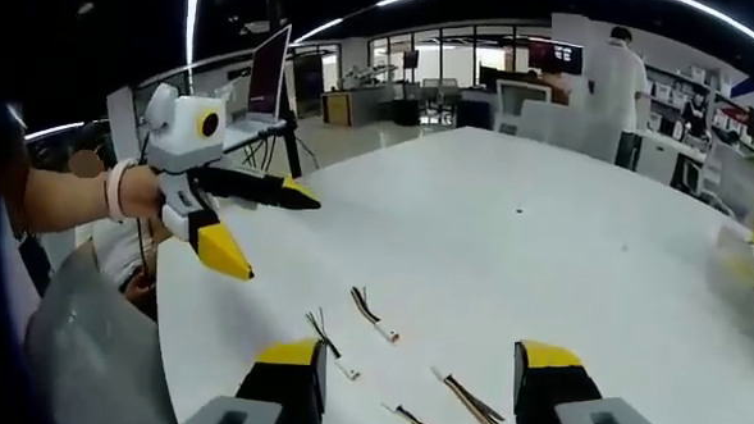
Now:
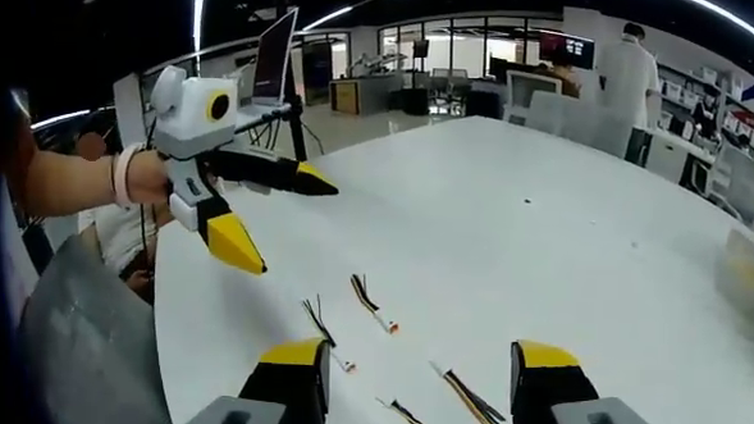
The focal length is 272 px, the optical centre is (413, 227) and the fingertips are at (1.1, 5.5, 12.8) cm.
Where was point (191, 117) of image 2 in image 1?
[183, 133]
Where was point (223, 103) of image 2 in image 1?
[213, 121]
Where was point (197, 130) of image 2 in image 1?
[189, 146]
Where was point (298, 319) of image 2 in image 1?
[299, 328]
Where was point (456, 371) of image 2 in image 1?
[455, 376]
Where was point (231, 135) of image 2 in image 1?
[219, 152]
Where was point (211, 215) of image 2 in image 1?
[202, 225]
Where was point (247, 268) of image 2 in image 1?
[235, 274]
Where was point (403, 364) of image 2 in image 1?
[405, 371]
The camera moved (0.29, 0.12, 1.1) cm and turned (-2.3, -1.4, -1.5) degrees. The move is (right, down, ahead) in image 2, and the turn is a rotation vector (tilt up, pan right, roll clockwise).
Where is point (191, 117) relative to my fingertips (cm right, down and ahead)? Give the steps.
Match in image 1: (183, 133)
Lens distortion: too large to triangulate
Depth ≈ 14.9 cm
Right of the camera ≈ -17.7 cm
Down from the camera ≈ -8.8 cm
From the fingertips = (right, down, depth) - fingertips = (-17.7, -8.8, 14.9) - (1.1, 5.5, 12.8) = (-18.8, -14.3, 2.1) cm
If I closed now, would that point be between the fingertips? no
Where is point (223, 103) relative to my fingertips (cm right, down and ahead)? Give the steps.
Match in image 1: (213, 121)
Lens distortion: too large to triangulate
Depth ≈ 17.2 cm
Right of the camera ≈ -16.2 cm
Down from the camera ≈ -10.6 cm
From the fingertips = (right, down, depth) - fingertips = (-16.2, -10.6, 17.2) - (1.1, 5.5, 12.8) = (-17.3, -16.1, 4.4) cm
If I closed now, would that point be between the fingertips? no
